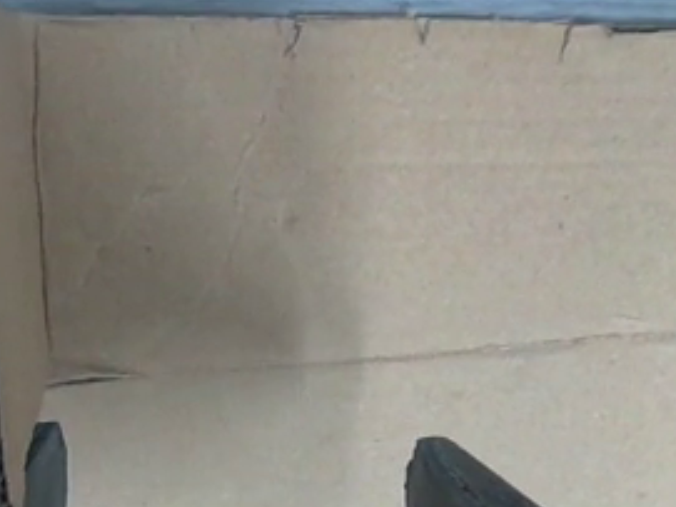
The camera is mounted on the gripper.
which is deeper point <550, 265> or point <71, 370>
=> Point <550, 265>
I need to know: is point <347, 353> over 400 millimeters from the camera? Yes or no?
=> No
Find the distance between point <639, 141> and the camera.
=> 192 millimeters
Please give distance of point <153, 433> from point <347, 353>.
=> 38 millimeters
Estimate the camera's range to point <492, 48>.
=> 177 millimeters
